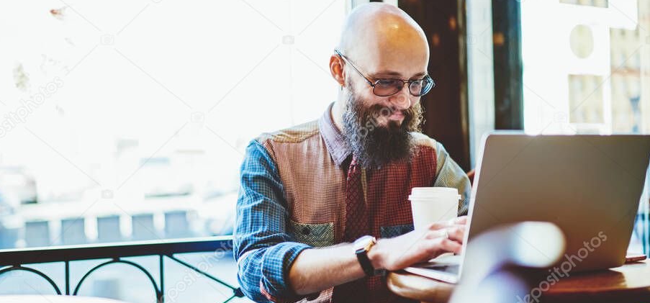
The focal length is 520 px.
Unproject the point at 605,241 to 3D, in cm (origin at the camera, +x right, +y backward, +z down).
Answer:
(52, -95, 17)

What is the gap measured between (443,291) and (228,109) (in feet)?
4.27

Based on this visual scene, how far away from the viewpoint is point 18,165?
1779 millimetres

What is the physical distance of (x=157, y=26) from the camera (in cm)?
191

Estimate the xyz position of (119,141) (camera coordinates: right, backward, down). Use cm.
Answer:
(-73, -189, -4)

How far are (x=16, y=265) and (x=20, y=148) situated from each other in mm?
393

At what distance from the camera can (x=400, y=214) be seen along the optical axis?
58.8 inches

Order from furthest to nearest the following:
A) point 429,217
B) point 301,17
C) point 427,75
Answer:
point 301,17
point 427,75
point 429,217

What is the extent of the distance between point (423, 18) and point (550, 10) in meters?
0.64

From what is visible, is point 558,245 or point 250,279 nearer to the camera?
point 558,245

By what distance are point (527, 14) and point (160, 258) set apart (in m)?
1.86

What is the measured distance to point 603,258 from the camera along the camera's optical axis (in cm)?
97

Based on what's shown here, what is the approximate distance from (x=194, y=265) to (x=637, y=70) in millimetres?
2098

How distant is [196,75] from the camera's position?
6.38 ft

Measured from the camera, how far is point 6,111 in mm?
1753

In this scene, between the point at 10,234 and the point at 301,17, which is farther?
the point at 301,17

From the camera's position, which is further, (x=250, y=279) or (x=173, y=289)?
(x=173, y=289)

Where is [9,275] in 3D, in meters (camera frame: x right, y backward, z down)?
(-1.03, -1.73, 0.41)

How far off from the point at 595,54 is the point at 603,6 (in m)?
0.23

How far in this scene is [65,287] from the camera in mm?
1712

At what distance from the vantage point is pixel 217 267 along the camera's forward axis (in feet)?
6.28

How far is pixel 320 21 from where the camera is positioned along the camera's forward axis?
2.17 meters

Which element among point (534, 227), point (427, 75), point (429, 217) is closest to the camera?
point (534, 227)
